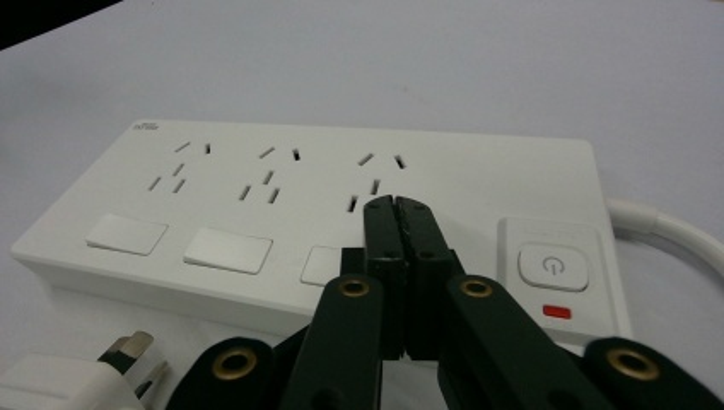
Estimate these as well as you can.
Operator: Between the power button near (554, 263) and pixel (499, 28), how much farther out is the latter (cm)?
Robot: 15
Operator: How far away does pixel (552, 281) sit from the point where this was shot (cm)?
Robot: 10
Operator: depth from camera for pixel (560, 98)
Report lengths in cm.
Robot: 19
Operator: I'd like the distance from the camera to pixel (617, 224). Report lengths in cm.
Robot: 13
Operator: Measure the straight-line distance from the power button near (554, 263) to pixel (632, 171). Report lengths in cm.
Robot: 8
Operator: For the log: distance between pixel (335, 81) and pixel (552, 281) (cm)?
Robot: 18
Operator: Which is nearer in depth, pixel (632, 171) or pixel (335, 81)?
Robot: pixel (632, 171)
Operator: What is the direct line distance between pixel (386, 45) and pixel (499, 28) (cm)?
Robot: 8
